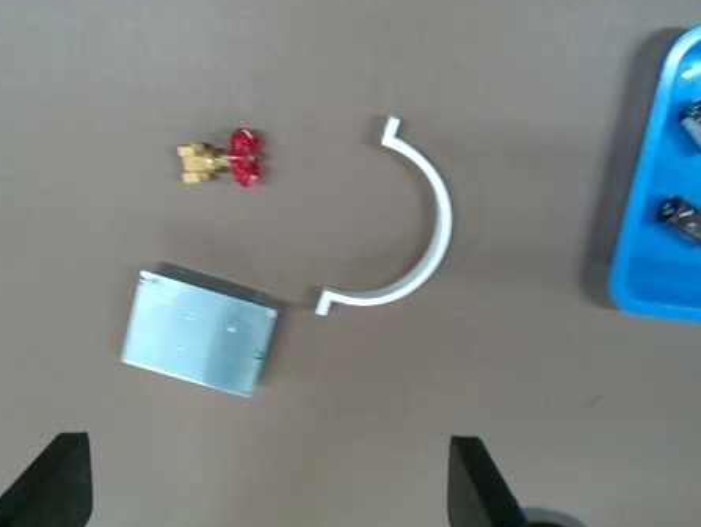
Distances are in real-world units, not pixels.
Q1. What's the straight distance from the point at x=397, y=167 over to the point at x=279, y=79?
A1. About 0.135 m.

Q2. distance camera the point at x=397, y=167
A2. Its depth is about 0.571 m.

Q3. Distance from the point at x=292, y=468 to the point at x=179, y=231?
A3. About 0.287 m apart.

Q4. How far is the point at x=27, y=63 from where the picture was taken?
A4. It's 0.527 m away.

Q5. Let me know the depth of the point at x=292, y=468.
A5. Approximately 0.667 m.

